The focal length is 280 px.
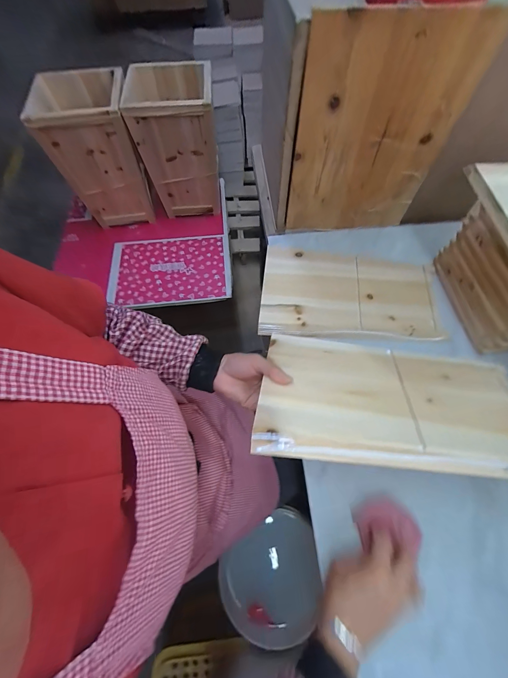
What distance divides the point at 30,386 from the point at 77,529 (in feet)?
0.327

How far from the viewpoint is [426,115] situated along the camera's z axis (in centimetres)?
46.8

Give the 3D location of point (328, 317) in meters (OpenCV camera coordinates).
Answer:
(0.150, -0.044, 0.553)

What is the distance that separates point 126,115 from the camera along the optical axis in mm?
767

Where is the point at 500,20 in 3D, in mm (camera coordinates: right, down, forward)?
(335, -432, 365)

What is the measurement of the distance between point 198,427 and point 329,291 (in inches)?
15.05

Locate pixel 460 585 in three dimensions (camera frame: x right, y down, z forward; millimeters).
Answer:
(297, 352, 394)

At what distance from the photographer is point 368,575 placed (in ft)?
1.138

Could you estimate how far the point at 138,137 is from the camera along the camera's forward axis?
2.714 feet

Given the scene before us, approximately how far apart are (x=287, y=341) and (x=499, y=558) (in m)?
0.446

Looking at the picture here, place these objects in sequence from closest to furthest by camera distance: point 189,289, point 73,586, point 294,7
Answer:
point 73,586 < point 294,7 < point 189,289

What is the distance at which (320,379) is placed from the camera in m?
0.410

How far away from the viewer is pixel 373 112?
455 millimetres

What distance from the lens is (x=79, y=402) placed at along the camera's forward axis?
0.708 ft

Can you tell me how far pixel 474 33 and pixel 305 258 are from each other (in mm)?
395

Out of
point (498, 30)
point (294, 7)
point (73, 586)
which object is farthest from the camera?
point (294, 7)

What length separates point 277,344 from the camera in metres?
0.471

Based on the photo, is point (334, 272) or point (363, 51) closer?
point (363, 51)

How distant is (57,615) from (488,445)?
0.427 meters

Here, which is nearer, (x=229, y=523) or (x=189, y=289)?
(x=229, y=523)

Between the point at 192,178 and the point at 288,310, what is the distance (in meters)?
0.685

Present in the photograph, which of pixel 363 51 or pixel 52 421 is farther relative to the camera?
pixel 363 51

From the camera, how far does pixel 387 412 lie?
1.172ft
